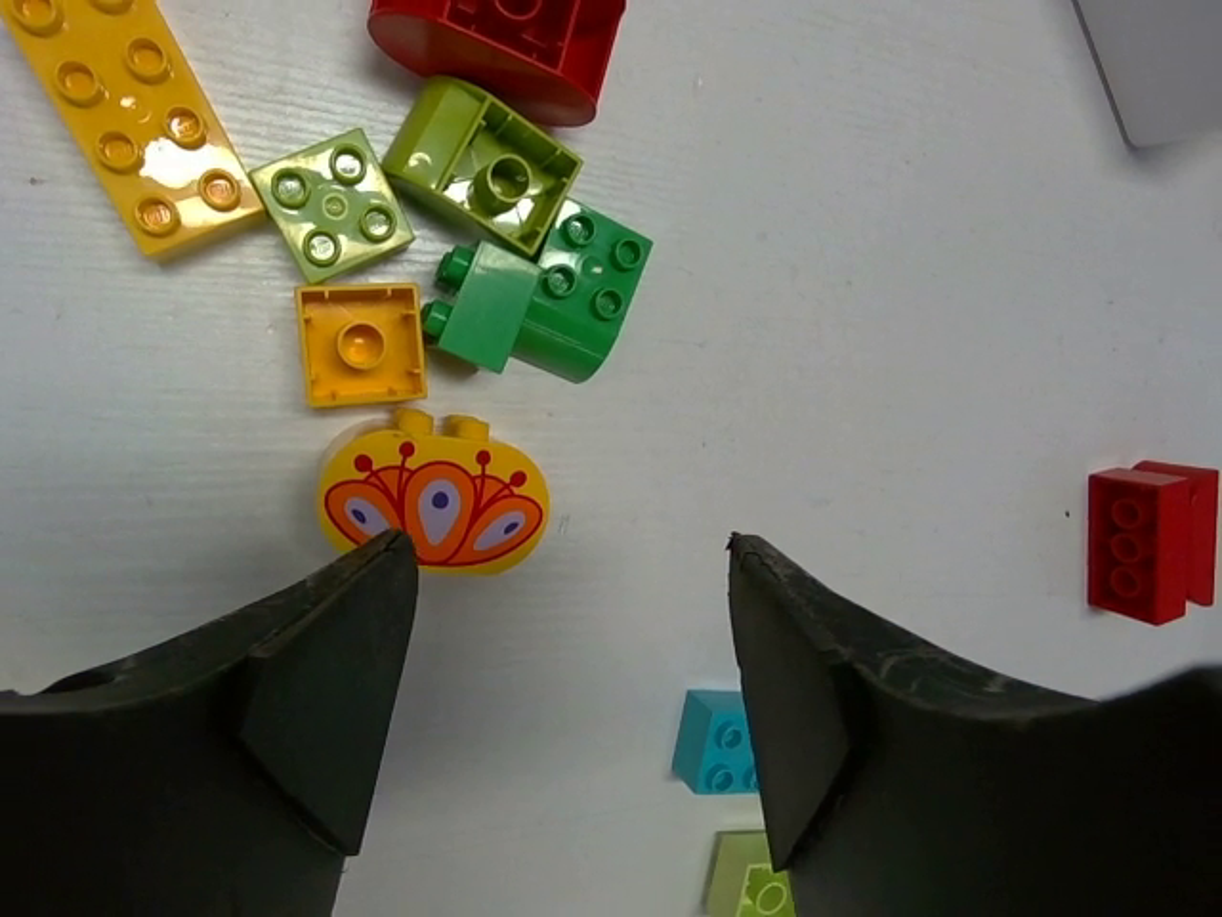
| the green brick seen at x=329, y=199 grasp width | 3.0 cm |
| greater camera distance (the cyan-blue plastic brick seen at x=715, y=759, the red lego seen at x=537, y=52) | the cyan-blue plastic brick |
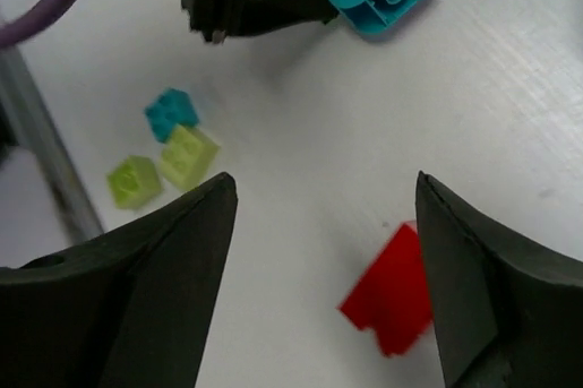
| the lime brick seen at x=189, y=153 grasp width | 3.6 cm |
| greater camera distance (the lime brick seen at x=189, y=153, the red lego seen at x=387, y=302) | the lime brick |
